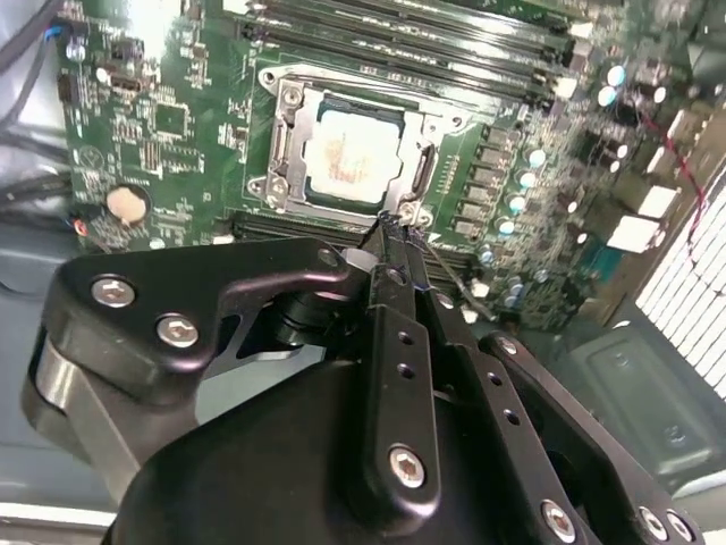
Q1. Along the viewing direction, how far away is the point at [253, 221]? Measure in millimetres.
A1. 250

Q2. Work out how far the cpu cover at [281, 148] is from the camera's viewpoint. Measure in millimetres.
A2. 224

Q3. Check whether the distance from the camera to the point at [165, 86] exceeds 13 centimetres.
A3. yep

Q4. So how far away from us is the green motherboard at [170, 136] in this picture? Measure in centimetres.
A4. 22.6

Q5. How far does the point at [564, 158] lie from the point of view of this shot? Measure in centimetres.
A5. 23.6

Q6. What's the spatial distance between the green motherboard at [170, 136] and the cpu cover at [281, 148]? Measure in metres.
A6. 0.057

